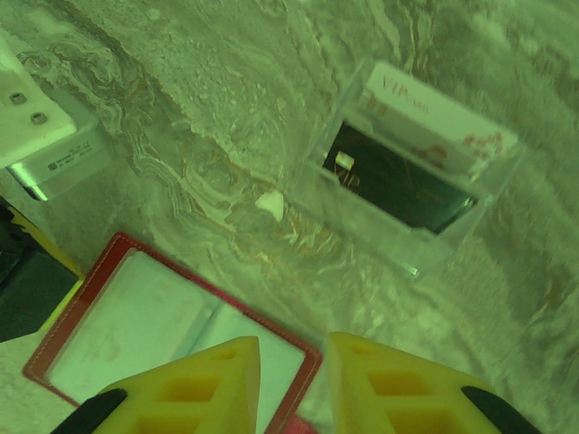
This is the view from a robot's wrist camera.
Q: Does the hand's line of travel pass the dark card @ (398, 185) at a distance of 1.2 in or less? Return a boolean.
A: False
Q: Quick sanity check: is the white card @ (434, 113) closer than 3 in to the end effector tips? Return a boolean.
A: False
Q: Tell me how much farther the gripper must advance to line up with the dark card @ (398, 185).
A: 5.1 in
